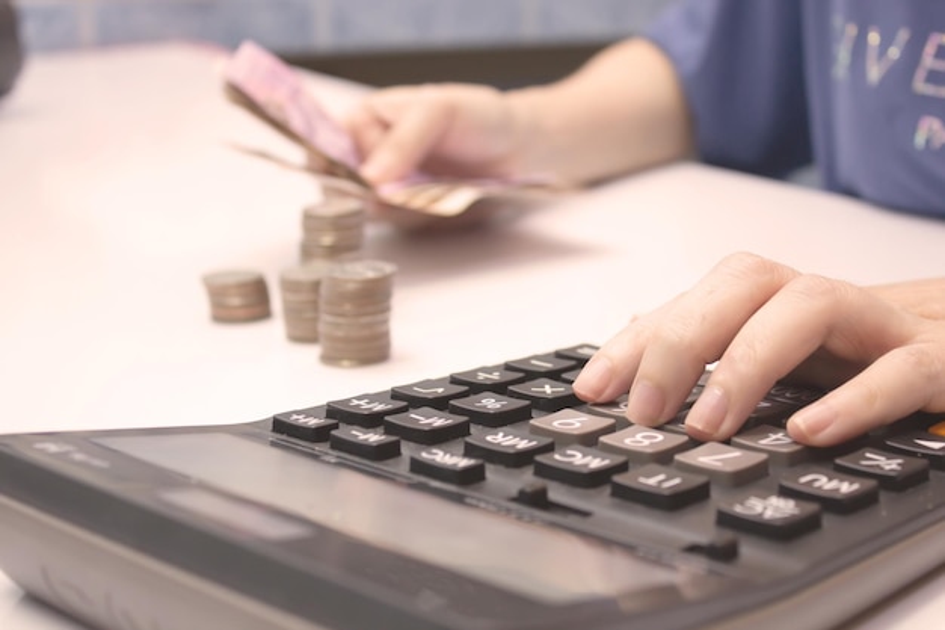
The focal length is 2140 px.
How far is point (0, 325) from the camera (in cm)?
53.4
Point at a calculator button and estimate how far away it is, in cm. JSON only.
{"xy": [769, 515], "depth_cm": 36.2}
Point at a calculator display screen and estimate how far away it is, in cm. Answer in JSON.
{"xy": [394, 518], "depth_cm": 36.3}
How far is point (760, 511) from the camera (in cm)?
36.4
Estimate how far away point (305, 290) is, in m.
0.513
